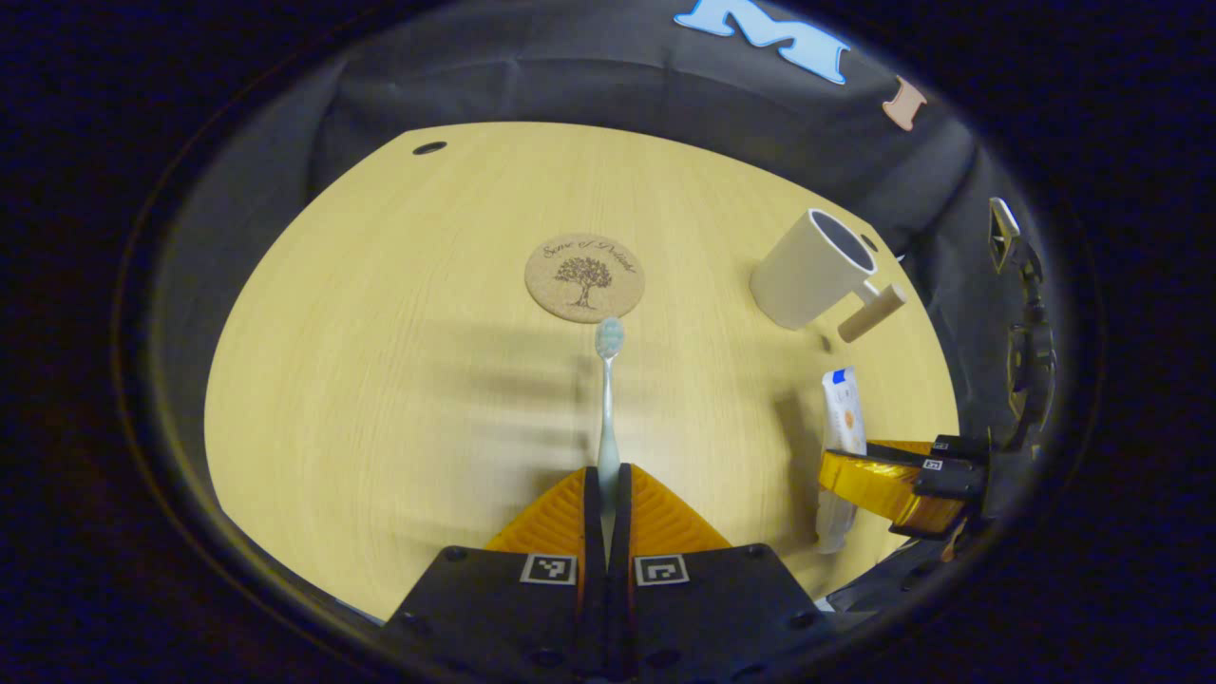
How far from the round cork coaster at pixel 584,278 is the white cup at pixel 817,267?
approx. 20.5 centimeters
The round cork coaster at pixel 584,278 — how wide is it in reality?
approx. 10.1 centimeters
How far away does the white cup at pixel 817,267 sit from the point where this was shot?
approx. 21.2 centimeters
